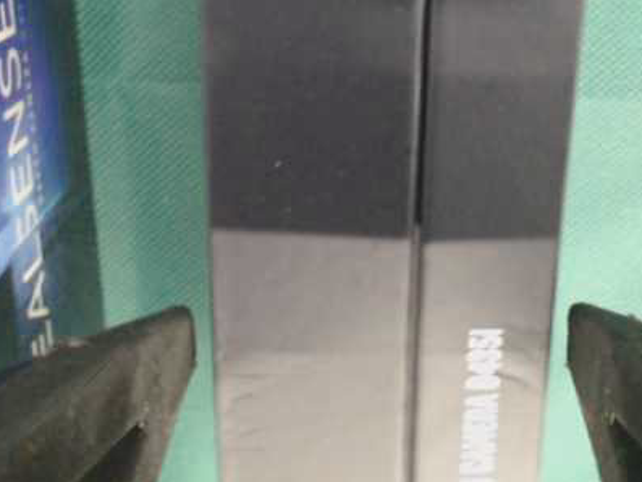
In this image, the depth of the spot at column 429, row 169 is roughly 150mm.
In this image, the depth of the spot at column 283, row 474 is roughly 171mm.
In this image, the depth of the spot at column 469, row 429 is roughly 165mm.
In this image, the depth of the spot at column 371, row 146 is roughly 149mm.
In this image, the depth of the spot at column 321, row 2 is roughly 142mm.
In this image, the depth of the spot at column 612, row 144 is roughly 239mm.
